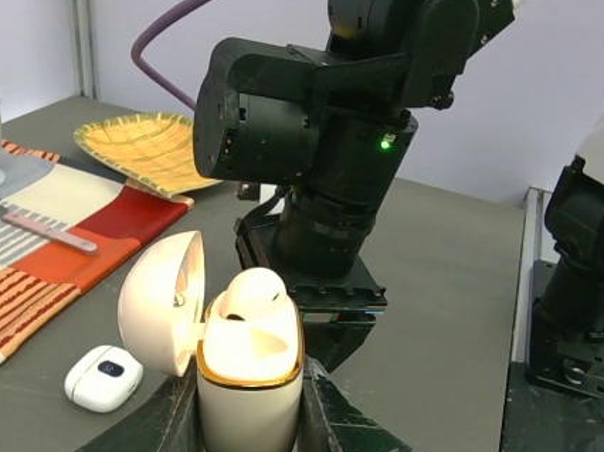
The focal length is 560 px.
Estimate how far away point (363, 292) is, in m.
0.364
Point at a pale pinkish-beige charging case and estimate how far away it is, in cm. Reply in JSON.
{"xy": [247, 349], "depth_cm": 11.5}
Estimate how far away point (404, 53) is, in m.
0.270
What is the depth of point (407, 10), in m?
0.261
